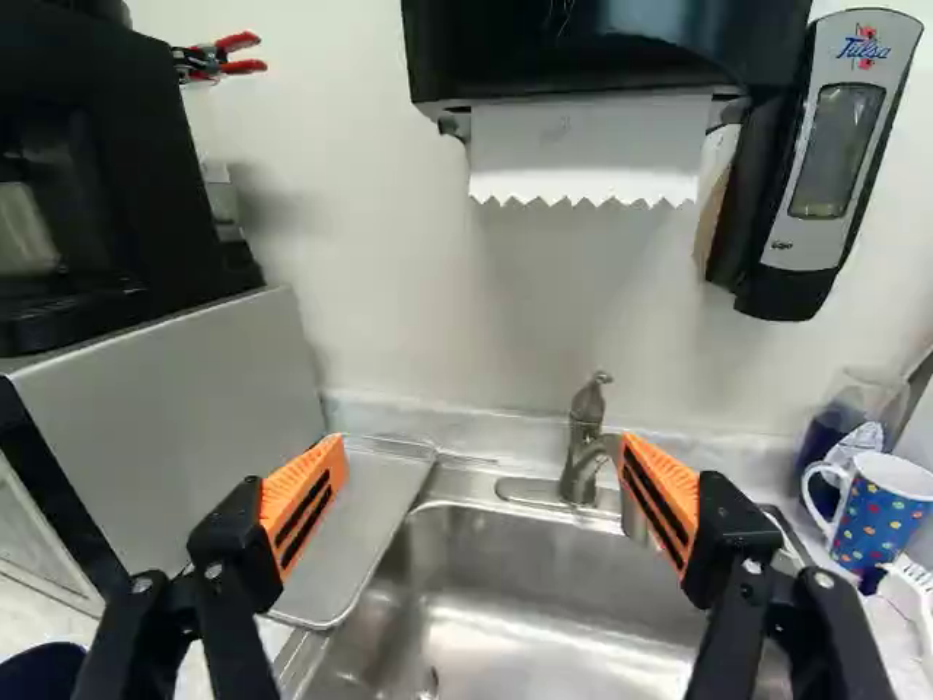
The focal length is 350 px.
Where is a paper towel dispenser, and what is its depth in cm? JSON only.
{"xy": [598, 51], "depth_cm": 25.0}
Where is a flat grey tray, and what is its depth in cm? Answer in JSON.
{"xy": [359, 528], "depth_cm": 52.0}
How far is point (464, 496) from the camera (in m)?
0.58
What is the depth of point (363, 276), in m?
0.60
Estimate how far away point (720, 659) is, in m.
0.08
